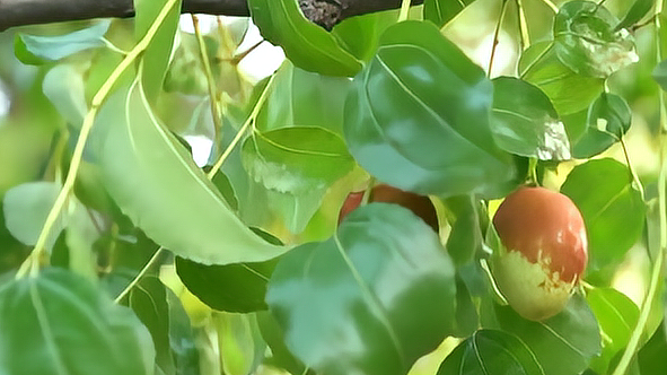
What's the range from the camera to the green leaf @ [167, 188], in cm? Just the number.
26.7
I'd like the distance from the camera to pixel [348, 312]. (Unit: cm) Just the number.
24.7
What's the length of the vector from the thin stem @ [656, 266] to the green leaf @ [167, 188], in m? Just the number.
0.108
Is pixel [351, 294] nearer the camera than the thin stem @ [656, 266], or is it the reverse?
pixel [351, 294]
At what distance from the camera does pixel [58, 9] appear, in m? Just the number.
0.378
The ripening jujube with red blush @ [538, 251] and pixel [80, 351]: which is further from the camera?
ripening jujube with red blush @ [538, 251]
